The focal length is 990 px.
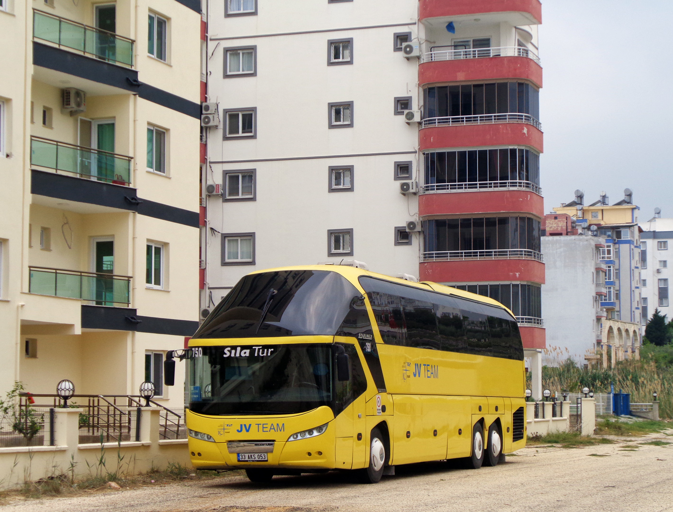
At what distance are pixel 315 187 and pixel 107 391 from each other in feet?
76.6

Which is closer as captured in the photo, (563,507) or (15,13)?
(563,507)

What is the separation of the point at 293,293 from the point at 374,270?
2954cm

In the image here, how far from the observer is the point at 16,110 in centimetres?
2319

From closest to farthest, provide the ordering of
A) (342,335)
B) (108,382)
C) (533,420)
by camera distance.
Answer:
1. (342,335)
2. (108,382)
3. (533,420)

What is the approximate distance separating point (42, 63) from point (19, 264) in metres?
5.34

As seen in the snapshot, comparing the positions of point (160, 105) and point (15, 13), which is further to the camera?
point (160, 105)

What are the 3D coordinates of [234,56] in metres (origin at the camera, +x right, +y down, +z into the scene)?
(-5.16, -10.12, 50.28)

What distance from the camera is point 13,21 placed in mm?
23375

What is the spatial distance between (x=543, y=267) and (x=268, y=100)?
15.9 m

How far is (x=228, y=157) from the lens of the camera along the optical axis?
4975cm

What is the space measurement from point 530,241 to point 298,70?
46.8ft

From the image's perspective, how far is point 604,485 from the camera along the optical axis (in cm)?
1805

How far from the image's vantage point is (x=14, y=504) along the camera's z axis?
15.3 m

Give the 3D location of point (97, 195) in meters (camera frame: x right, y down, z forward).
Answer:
(-6.36, -1.62, 26.38)

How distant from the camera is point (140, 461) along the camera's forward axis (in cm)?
1948

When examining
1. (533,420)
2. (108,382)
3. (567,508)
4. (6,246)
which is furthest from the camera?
(533,420)

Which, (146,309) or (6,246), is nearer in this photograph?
(6,246)

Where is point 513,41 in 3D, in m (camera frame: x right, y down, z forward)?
(8.52, -10.32, 47.53)

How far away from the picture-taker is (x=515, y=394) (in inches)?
1056

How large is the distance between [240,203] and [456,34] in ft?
43.9

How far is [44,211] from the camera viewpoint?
26.5 meters

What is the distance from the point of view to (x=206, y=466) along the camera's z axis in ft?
57.6
